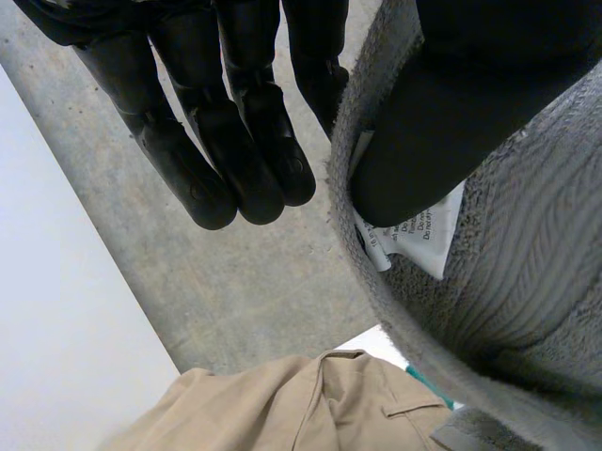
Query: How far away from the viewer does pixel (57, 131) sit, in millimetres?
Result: 585
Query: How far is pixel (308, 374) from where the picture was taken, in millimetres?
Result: 345
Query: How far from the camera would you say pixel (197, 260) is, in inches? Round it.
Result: 24
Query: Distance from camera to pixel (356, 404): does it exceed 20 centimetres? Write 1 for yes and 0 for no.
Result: 1
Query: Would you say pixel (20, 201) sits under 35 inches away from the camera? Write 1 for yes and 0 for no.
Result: 1
